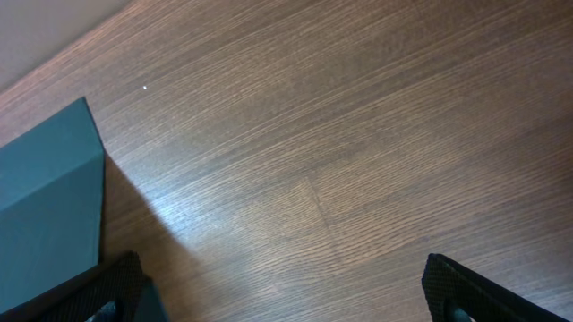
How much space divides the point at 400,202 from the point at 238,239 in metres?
0.17

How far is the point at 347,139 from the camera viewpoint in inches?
11.68

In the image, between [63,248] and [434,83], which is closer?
[434,83]

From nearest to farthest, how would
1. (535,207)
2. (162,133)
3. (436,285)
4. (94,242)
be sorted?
(436,285), (535,207), (94,242), (162,133)

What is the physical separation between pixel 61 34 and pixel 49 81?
66 millimetres

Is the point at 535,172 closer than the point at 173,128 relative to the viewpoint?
Yes

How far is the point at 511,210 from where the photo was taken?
0.26 m

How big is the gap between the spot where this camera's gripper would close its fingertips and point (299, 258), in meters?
0.22

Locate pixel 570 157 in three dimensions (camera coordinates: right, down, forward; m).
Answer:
(0.254, -0.002, 0.255)

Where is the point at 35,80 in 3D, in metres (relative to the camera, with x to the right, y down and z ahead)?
(-0.331, -0.105, 0.383)

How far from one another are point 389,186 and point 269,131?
135 mm

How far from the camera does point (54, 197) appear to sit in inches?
14.14

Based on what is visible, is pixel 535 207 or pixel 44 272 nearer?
pixel 535 207

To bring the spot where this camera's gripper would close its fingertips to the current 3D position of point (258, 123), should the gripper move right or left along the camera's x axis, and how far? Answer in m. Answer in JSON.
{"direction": "left", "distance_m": 0.028}

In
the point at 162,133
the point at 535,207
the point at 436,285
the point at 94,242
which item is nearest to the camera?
the point at 436,285

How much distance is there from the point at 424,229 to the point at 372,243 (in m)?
0.05

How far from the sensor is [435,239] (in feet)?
0.91

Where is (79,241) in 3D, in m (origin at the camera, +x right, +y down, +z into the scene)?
(-0.219, 0.087, 0.307)

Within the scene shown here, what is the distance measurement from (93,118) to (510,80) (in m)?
0.46

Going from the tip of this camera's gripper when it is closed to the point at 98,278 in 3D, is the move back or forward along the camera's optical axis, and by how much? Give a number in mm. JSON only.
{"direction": "back", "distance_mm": 22}

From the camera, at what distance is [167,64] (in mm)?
343

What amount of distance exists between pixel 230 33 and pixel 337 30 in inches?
4.71

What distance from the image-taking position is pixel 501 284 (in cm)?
26.4

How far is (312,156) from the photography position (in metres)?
0.30

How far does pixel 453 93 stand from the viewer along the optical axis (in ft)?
0.91

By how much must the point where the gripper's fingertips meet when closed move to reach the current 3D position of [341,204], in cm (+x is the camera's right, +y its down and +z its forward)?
(5.9, 1.1, 20.1)

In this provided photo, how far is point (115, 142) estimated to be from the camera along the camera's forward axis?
1.164ft
